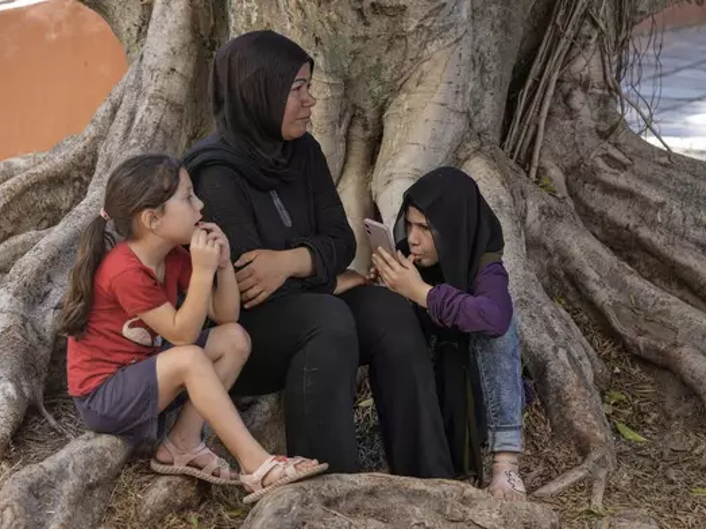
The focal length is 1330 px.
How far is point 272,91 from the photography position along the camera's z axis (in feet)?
13.6

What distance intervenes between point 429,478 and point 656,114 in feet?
27.0

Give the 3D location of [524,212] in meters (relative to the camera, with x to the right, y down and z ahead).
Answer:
(0.75, -0.23, 5.81)

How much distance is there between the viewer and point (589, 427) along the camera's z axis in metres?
4.76

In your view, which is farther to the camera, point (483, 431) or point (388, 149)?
point (388, 149)

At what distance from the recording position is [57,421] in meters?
4.87

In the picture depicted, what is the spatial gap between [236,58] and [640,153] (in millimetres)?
2942

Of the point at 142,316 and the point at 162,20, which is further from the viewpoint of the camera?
the point at 162,20

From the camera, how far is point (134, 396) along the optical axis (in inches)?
154

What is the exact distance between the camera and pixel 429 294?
13.7 ft

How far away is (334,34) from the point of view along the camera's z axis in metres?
5.37

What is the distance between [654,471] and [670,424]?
1.39 ft

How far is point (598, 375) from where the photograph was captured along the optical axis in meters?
5.44

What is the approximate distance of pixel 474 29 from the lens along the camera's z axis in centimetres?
575

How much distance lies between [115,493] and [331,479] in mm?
688

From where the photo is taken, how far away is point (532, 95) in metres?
6.43

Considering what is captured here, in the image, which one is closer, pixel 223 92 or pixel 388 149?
pixel 223 92

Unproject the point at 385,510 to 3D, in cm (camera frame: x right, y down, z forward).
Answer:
(9, 72, 390)

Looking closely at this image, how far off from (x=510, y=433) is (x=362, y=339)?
594 millimetres

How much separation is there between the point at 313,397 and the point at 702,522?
152cm

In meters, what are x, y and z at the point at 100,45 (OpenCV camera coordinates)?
(-1.71, -1.49, 9.01)
